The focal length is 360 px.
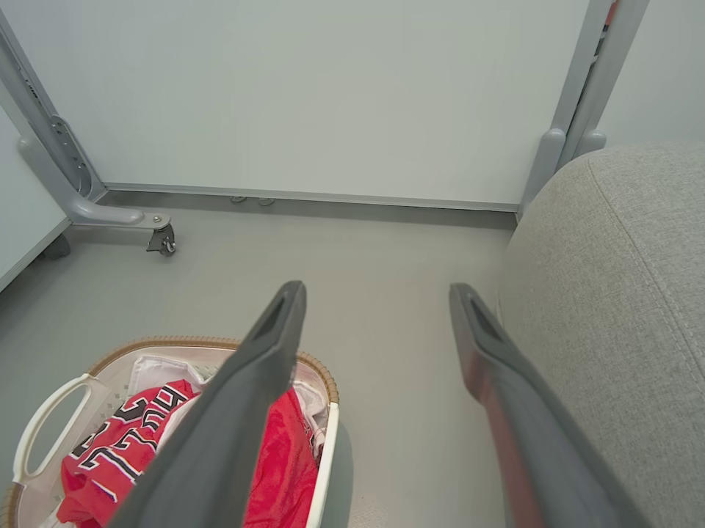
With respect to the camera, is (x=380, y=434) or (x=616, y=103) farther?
(x=616, y=103)

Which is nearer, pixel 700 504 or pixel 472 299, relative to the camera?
pixel 472 299

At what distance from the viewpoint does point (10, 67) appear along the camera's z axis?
0.63 meters

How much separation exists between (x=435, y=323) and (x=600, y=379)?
371 millimetres

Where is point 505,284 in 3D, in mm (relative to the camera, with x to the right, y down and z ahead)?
(198, 26, 460)

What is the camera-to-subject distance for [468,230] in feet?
2.53

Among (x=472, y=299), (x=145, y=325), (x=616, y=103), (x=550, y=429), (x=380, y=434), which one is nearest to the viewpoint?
(x=550, y=429)

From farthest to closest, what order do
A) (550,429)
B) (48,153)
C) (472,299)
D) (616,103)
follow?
1. (48,153)
2. (616,103)
3. (472,299)
4. (550,429)

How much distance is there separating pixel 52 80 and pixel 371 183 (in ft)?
2.10

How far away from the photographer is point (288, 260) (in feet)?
2.43

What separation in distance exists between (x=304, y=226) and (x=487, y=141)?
41.3 cm

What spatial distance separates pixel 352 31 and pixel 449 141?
243 mm

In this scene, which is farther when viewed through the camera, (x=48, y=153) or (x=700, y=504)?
(x=48, y=153)

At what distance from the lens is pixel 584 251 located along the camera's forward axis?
0.991 ft

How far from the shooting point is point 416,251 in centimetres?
73.4

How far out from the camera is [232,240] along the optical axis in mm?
793

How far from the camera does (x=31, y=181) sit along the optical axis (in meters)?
0.66

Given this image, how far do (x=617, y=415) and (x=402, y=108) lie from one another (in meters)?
0.55

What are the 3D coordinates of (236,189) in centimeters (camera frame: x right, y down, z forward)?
(-25.2, -16.3, 79.6)

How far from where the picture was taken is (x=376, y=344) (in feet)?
1.93

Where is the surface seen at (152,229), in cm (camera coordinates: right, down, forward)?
(-40.8, -7.1, 74.5)

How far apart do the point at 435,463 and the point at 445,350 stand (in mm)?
169

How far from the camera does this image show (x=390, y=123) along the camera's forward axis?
2.099ft
